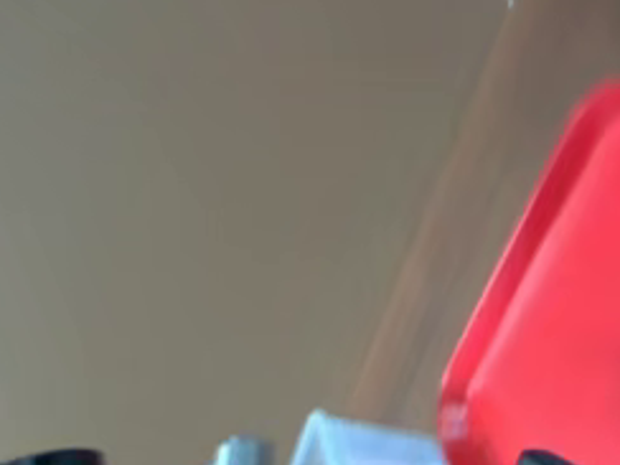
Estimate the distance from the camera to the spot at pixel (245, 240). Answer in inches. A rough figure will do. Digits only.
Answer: 29
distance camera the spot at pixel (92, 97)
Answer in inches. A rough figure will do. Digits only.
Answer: 25
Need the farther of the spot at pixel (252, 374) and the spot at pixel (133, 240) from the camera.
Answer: spot at pixel (252, 374)
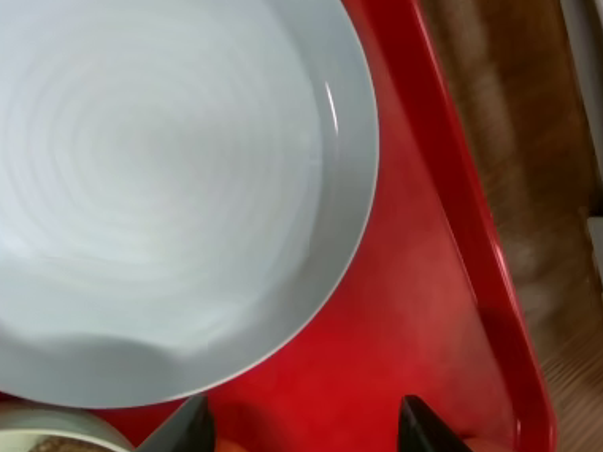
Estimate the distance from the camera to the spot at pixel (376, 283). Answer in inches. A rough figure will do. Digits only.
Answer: 10
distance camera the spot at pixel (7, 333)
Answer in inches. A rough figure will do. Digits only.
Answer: 7
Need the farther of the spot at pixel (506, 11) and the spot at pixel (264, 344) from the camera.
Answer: spot at pixel (506, 11)
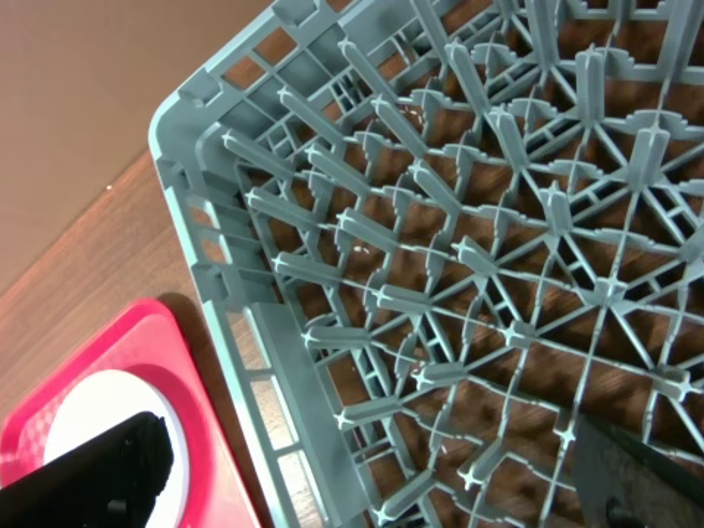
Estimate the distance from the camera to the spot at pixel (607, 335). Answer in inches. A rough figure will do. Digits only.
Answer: 11
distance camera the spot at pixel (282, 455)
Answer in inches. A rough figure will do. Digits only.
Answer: 12
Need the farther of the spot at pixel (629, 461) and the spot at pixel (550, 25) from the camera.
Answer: spot at pixel (550, 25)
